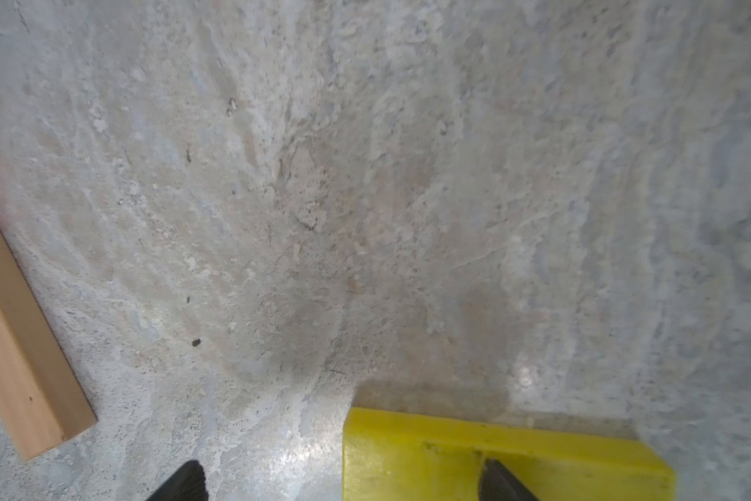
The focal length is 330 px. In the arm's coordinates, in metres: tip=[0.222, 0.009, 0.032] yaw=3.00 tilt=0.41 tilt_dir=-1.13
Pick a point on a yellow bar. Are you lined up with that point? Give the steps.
Yellow bar: pixel (414, 459)
Spot straight below the gripper: (346, 451)
Offset right in the image ≈ 0.021 m
Offset up in the image ≈ 0.000 m
Image right, in the arm's axes = (cos(yaw), sin(yaw)) = (cos(3.00), sin(3.00)) = (-0.990, 0.141)
Image up, in the arm's axes = (-sin(yaw), cos(yaw)) = (-0.141, -0.990)
Move = offset right × image right + offset up × image up = 0.021 × (-0.990, 0.141) + 0.000 × (-0.141, -0.990) = (-0.021, 0.003) m
Goal = tip + move = (0.222, 0.009) + (-0.021, 0.003) = (0.201, 0.012) m
Distance to move = √((-0.021)² + 0.003²) = 0.021 m
Lined up (within 0.02 m)? 0.021 ≥ 0.02, so no
